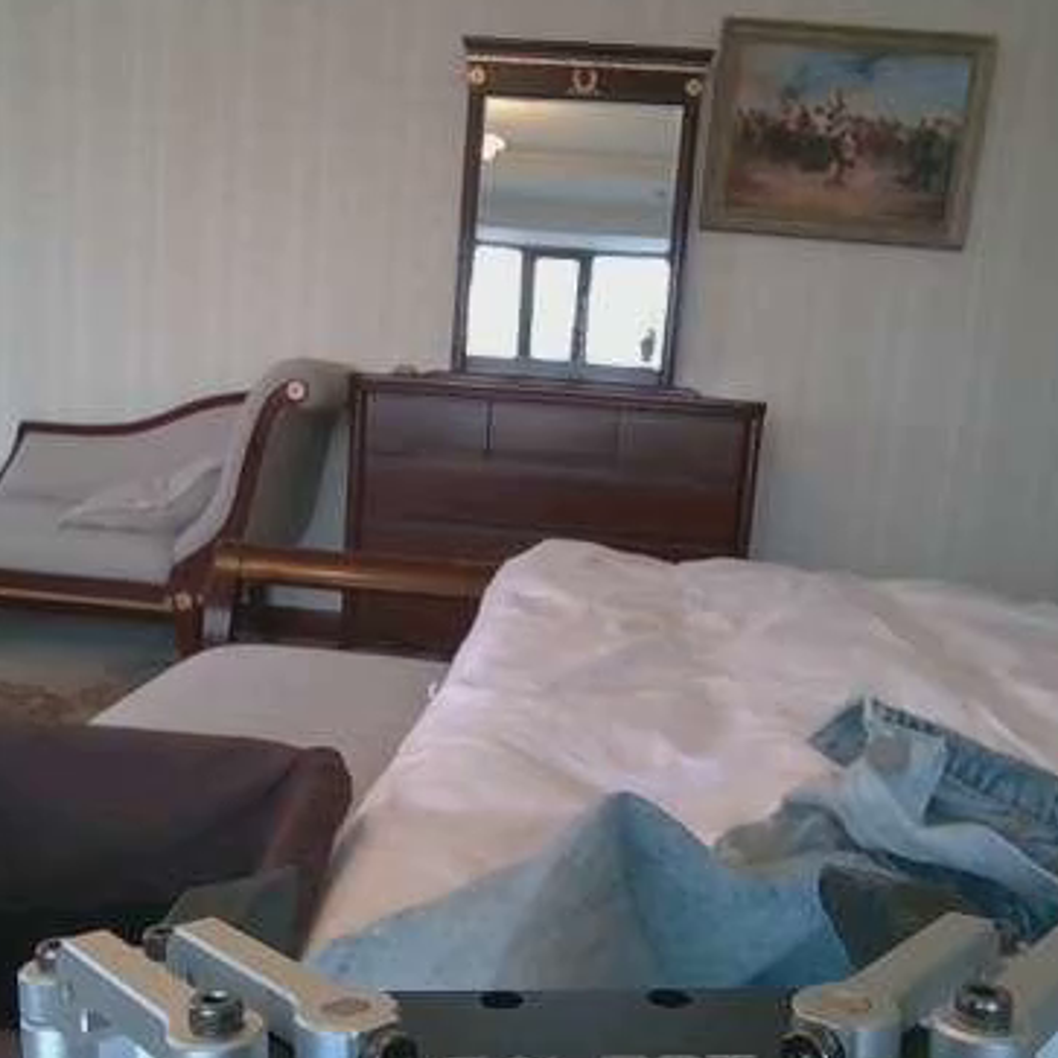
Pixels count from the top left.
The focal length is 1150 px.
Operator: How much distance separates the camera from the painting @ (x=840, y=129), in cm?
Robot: 343.6 cm
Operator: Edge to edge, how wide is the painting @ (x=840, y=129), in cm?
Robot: 79.9 cm
